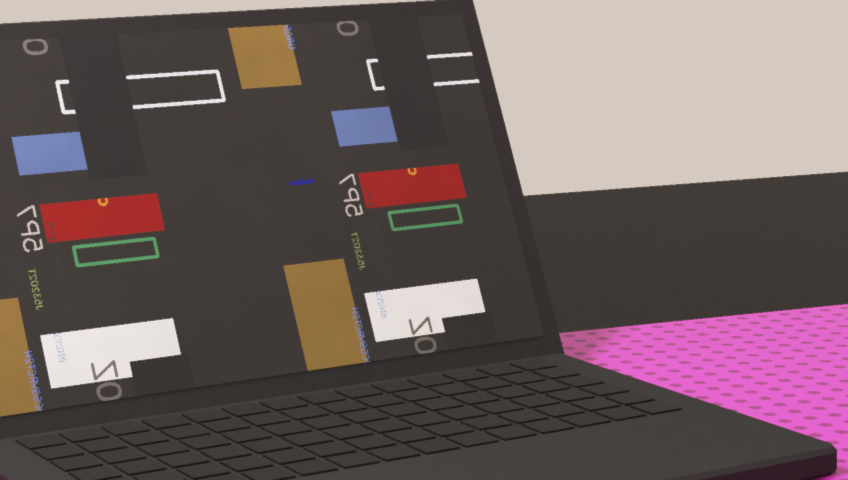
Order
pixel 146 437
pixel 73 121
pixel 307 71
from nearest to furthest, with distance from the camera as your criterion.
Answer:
1. pixel 146 437
2. pixel 73 121
3. pixel 307 71

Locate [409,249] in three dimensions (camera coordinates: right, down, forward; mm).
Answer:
(-7, 4, 1050)

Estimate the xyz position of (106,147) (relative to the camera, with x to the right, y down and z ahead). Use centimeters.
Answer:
(-14.2, -4.1, 99.1)

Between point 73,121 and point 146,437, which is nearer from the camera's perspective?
point 146,437

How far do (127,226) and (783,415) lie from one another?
0.307 meters

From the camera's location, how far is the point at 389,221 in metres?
1.049

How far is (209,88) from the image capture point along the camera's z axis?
3.363 ft

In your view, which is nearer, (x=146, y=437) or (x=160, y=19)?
(x=146, y=437)

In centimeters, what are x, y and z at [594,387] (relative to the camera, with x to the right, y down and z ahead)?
(7.7, 6.7, 100.2)

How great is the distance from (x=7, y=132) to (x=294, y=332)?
6.17 inches

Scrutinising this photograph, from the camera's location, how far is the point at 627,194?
5.526 m

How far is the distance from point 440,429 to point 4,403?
7.24 inches

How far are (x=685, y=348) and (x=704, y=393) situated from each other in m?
0.093

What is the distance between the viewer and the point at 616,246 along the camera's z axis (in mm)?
4827

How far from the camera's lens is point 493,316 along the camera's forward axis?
106.1 centimetres

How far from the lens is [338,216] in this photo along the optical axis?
1.037 m

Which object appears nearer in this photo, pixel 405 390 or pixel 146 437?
pixel 146 437

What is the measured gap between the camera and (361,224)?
3.418 feet

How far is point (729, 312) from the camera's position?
4.149m

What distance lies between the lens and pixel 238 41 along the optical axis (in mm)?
1040

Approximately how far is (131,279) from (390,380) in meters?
0.131

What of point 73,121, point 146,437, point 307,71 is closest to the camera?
point 146,437

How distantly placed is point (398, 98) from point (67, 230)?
0.188 meters
